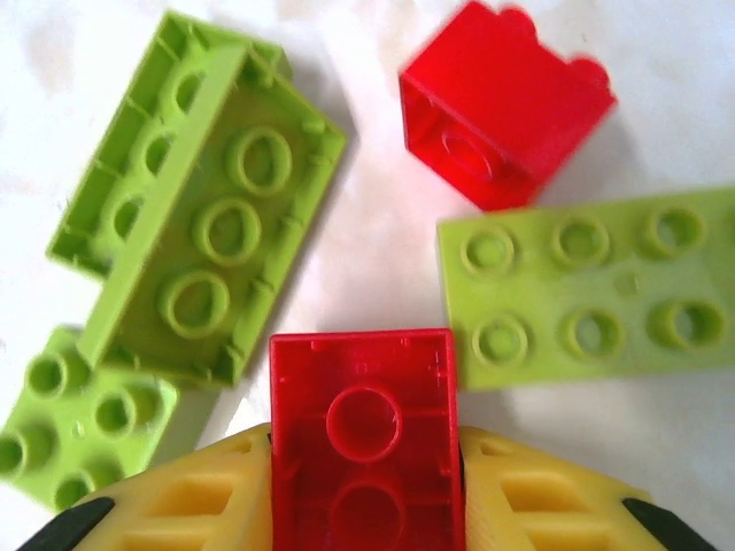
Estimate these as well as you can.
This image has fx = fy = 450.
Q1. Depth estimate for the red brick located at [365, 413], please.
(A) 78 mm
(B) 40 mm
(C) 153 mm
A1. A

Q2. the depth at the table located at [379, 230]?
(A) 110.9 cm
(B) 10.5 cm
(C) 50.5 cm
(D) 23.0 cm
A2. B

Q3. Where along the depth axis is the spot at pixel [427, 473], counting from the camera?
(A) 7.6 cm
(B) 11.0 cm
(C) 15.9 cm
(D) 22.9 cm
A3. A

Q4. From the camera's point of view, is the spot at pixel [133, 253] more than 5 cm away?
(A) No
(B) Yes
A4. B

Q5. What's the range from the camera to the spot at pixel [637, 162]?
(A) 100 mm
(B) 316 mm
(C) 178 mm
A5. A

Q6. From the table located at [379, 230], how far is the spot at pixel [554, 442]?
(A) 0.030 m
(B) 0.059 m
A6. B

